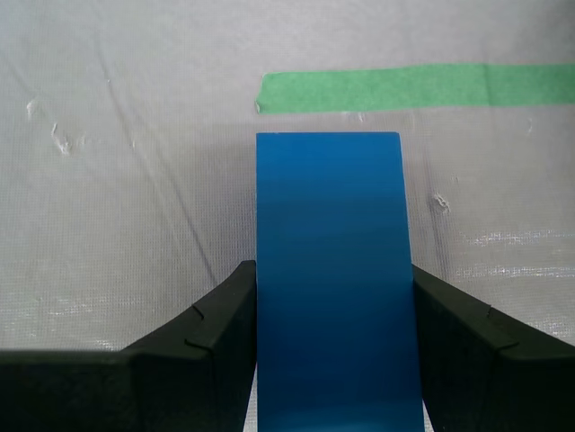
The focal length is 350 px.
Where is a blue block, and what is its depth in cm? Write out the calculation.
Position in the image: (338, 368)
Endpoints: (258, 283), (411, 282)
Span in the image = √((411 − 258)² + (283 − 282)²) = 153 px
True span ≈ 3.9 cm
Distance from the camera = focal length × true span / span in the image = 350 × 3.9 / 153 = 8.9 cm
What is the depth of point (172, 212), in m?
0.131
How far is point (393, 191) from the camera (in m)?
0.094
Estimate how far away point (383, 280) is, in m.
0.090
